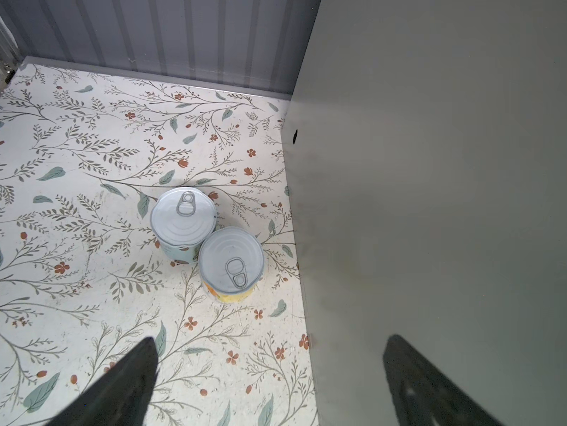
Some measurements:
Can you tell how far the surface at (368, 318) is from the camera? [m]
0.195 m.
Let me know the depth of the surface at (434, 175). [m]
0.139 m.
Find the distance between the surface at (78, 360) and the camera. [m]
0.240 m.
